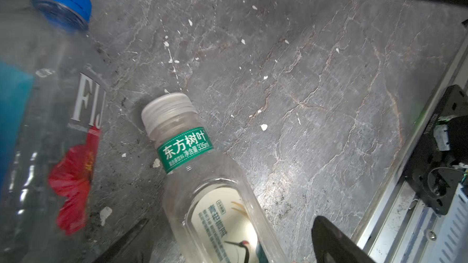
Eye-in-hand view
Prompt: Which direction, right or left, would the blue-capped bottle at (43,143) need to go to end up on the other side of the green-banded bottle at (184,148) as seen by the camera?
Response: Right.

Prompt: If the green-banded bottle at (184,148) were spun around to face directly away from the blue-capped bottle at (43,143), which side of the picture would it be facing, left or right?
Response: Right.

